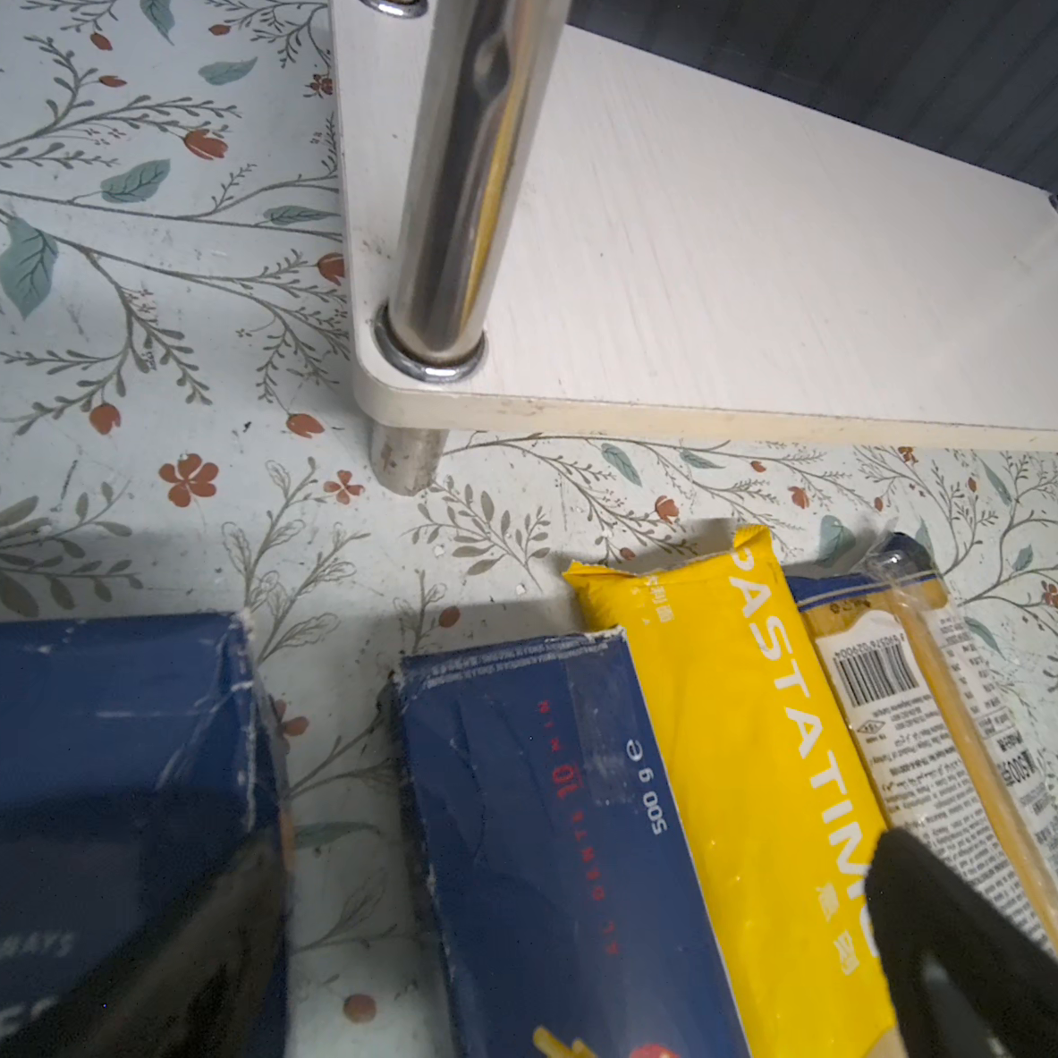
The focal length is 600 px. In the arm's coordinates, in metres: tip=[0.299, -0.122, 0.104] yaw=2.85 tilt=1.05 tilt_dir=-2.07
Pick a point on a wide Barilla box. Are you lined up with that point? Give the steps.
Wide Barilla box: at (582, 959)
Where the gripper would land if lowered straight down: (485, 885)
Error right in the picture ≈ 0.024 m
Error up in the picture ≈ -0.014 m
Picture right, in the arm's axes = (cos(yaw), sin(yaw)) = (cos(2.85), sin(2.85)) = (-0.958, 0.287)
Picture up, in the arm's axes = (-sin(yaw), cos(yaw)) = (-0.287, -0.958)
Move = error right × picture right + error up × picture up = 0.024 × (-0.958, 0.287) + (-0.014) × (-0.287, -0.958) = (-0.019, 0.020) m
New position = tip + move = (0.299, -0.122) + (-0.019, 0.020) = (0.280, -0.102) m
Length of the move = √((-0.019)² + 0.020²) = 0.028 m
Lined up (within 0.02 m)? 0.028 ≥ 0.02, so no
